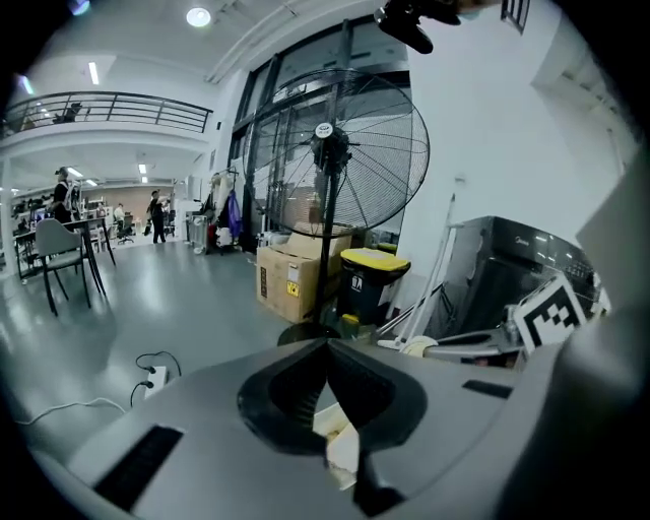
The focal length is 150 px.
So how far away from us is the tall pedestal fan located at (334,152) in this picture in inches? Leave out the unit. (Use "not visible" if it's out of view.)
20
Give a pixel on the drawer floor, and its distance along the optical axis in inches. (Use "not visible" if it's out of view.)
not visible
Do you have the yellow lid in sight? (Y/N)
Y
